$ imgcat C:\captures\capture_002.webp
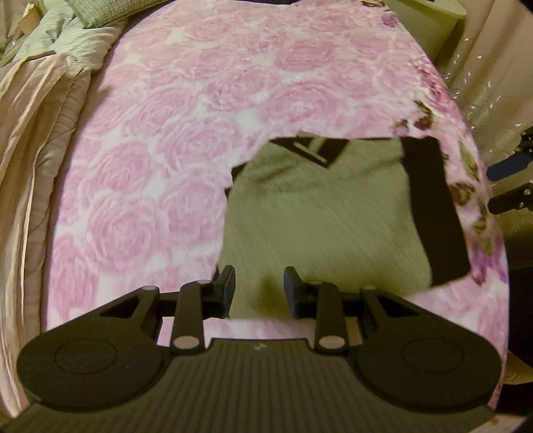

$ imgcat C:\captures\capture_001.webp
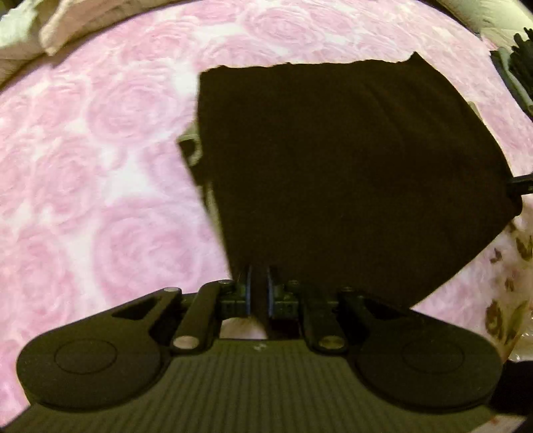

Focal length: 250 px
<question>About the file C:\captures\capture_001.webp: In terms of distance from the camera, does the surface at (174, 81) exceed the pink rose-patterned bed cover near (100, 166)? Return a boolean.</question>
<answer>True</answer>
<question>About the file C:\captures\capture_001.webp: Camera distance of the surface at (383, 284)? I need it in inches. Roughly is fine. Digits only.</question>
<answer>7</answer>
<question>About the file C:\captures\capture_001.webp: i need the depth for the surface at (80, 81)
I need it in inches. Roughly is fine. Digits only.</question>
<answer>10</answer>
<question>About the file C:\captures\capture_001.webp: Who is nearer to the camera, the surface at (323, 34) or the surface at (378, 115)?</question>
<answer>surface at (378, 115)</answer>
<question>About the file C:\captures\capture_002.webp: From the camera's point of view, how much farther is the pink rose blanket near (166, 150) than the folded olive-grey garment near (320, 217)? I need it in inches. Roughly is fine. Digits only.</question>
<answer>3</answer>
